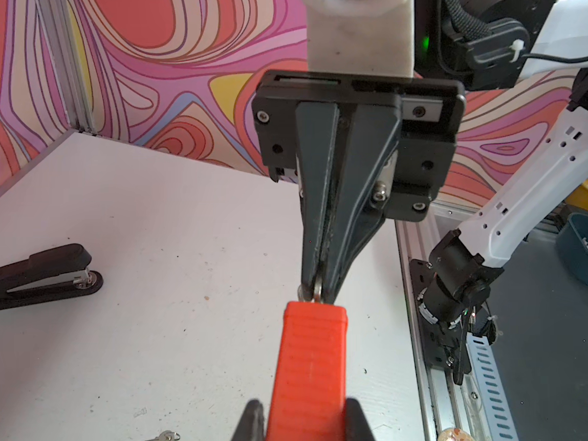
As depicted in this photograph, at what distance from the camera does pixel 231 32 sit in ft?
2.114

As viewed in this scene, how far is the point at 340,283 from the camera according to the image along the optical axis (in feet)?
0.459

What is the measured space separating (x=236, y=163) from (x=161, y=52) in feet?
0.854

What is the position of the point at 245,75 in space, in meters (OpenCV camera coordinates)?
(-0.095, -0.269, 0.690)

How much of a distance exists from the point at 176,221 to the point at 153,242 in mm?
58

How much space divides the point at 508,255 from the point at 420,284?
183 millimetres

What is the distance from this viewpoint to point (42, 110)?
694mm

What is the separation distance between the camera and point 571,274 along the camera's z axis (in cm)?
70.5

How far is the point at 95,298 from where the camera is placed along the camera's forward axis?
0.486m

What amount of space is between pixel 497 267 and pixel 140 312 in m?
0.494

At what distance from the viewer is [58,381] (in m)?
0.405

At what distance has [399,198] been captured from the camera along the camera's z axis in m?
0.187

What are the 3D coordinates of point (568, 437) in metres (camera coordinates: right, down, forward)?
(0.380, 0.282, 0.466)

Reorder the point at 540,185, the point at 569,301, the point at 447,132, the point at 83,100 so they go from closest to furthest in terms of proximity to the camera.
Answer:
the point at 447,132 < the point at 540,185 < the point at 569,301 < the point at 83,100

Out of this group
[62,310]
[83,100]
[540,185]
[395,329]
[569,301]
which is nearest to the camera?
[540,185]

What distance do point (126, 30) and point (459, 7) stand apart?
2.141 feet

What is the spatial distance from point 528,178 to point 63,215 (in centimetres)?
68.9

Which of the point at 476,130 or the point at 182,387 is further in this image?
the point at 476,130

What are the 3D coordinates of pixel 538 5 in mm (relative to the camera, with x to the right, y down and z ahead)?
(166, -136, 234)

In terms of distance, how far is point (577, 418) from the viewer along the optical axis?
0.488 m

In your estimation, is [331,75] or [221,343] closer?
[331,75]

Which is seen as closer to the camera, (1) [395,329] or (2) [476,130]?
(1) [395,329]

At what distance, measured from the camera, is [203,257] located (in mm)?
571
